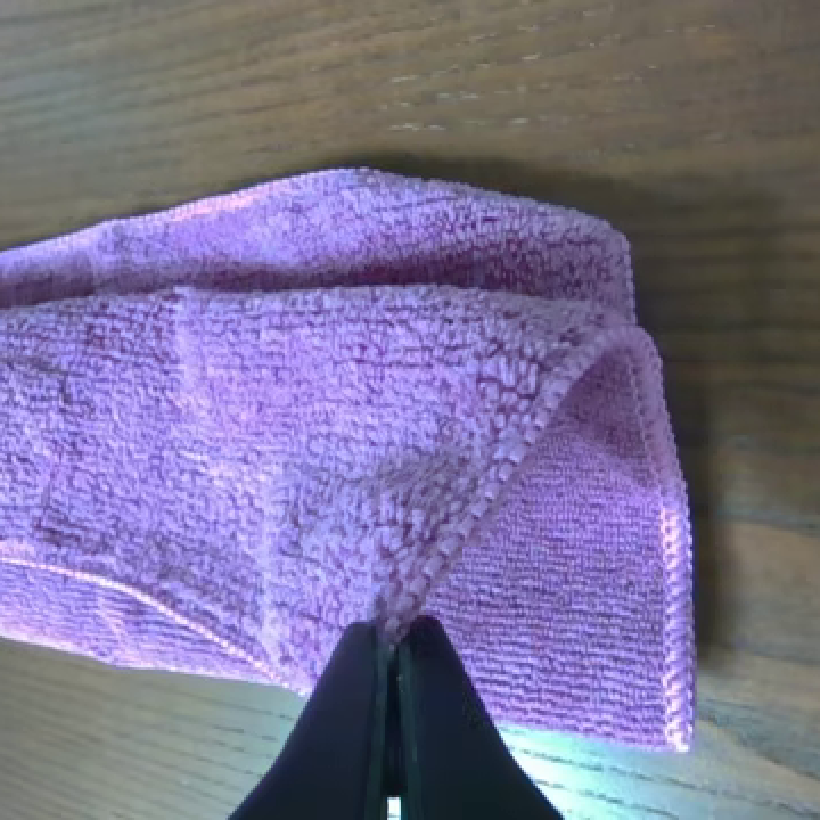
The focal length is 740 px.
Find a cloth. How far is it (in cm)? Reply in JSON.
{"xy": [231, 433], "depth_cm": 17.3}
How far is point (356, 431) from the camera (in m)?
0.152
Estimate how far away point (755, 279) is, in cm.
14.6
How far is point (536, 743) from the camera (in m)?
0.162
